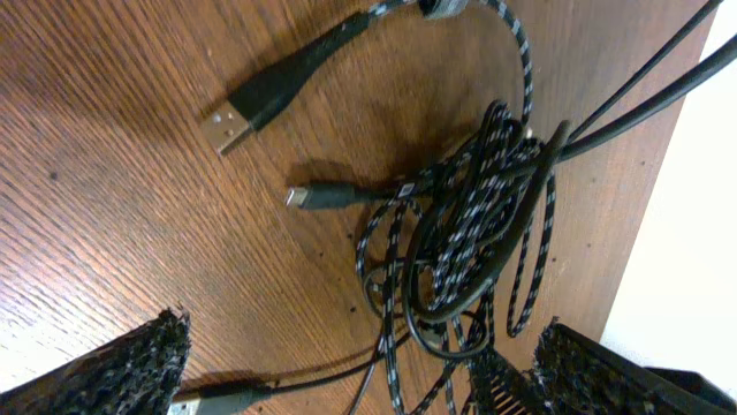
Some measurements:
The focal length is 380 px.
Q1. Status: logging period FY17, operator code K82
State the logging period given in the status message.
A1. The logging period is FY17.

Q2. Camera-wise, the small plug at [306, 198] or the point at [37, 24], which is closer?
A2. point at [37, 24]

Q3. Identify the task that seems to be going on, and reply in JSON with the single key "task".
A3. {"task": "handling or untangling a bundle of cables"}

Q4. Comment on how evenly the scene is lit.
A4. The lighting is uneven, with a glare on the lower left of the wood and a very bright white area on the right.

Q5. Which of the point at [52, 35] or the point at [195, 163] is the shorter distance from the camera?
A5. point at [52, 35]

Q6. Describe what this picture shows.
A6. A tangle of black and black-and-white braided cables with exposed connectors lies on a brown wood-grain surface, with dark gripper fingers at the bottom edge.

Q7. Of the point at [25, 22] and the USB plug at [236, 121], which is a longer way from the camera?
A7. USB plug at [236, 121]

Q8. Tell me the distance between the USB plug at [236, 121] and the small plug at [306, 198]. Give it in cm. Number only.
A8. 4.5

